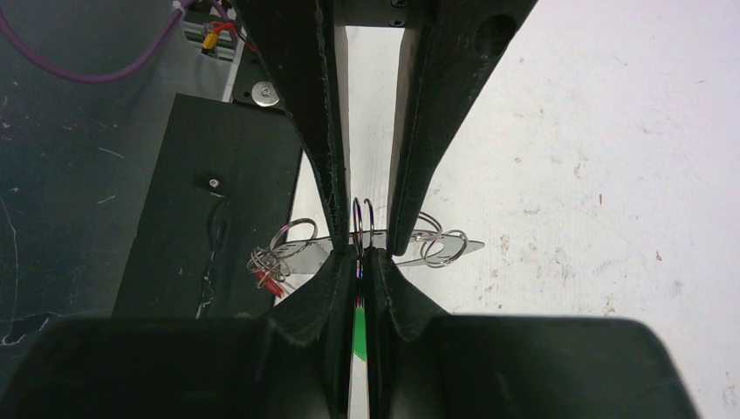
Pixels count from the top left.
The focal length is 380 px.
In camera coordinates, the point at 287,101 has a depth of 88 millimeters.
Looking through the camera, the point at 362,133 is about 405 millimeters away.
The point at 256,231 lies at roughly 358 millimeters from the camera.
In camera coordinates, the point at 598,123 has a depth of 466 millimeters.
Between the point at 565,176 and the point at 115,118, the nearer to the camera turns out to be the point at 115,118.
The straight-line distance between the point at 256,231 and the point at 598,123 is 425 millimeters.
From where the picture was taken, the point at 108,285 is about 326 millimeters away.
